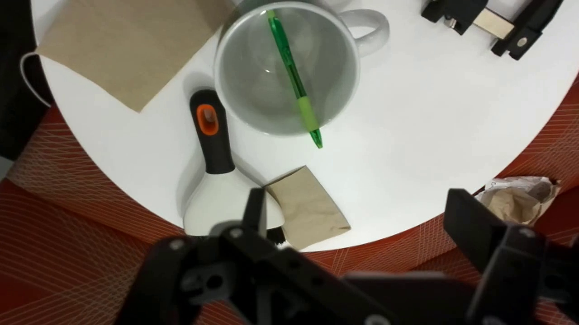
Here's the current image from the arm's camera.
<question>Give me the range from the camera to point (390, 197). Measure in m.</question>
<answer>0.527 metres</answer>
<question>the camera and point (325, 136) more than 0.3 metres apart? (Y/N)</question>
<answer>Y</answer>
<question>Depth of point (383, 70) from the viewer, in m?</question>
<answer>0.379 metres</answer>
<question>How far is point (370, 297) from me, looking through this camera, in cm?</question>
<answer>8.8 centimetres</answer>
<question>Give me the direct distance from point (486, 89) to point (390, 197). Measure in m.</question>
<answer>0.206 metres</answer>
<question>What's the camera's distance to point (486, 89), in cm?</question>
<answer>40.7 centimetres</answer>
